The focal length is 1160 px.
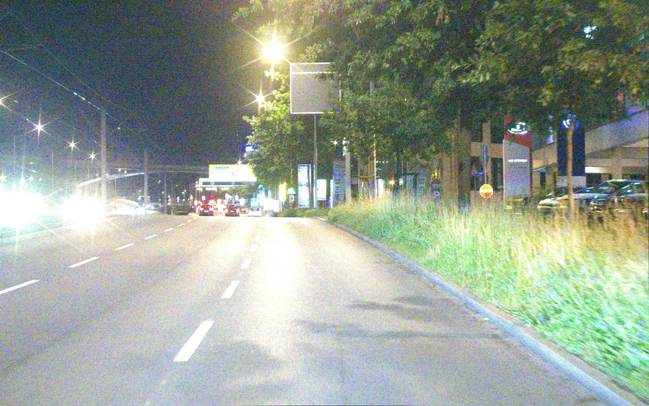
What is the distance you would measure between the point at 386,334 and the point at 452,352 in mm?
1576

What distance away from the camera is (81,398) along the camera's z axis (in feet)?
27.5

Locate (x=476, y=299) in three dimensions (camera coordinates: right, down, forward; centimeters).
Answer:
(206, 134, 1550)

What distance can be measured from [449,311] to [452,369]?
15.6ft

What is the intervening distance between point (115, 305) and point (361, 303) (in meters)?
3.22

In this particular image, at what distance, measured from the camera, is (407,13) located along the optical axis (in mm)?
23459

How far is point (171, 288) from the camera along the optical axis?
17315 mm

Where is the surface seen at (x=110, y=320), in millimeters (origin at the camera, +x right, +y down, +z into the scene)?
(-2434, 1384, 13280)

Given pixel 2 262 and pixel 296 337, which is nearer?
pixel 296 337

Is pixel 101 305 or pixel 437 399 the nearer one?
pixel 437 399

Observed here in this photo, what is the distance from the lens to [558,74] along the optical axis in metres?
16.4

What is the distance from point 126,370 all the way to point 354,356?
83.2 inches

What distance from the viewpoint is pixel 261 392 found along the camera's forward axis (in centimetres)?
861

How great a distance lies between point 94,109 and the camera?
79122mm

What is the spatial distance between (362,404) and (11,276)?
1219 cm

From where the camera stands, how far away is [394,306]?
15.2 metres

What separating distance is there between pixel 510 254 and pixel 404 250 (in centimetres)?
849

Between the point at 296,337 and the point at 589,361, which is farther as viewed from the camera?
the point at 296,337

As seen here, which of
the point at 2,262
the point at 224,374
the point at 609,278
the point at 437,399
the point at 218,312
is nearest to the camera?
the point at 437,399

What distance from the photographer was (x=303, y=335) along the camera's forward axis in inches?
474

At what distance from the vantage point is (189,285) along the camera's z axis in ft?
58.9

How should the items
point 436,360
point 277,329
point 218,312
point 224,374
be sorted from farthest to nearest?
point 218,312 → point 277,329 → point 436,360 → point 224,374

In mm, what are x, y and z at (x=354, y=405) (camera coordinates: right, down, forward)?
(226, 1433, 8111)
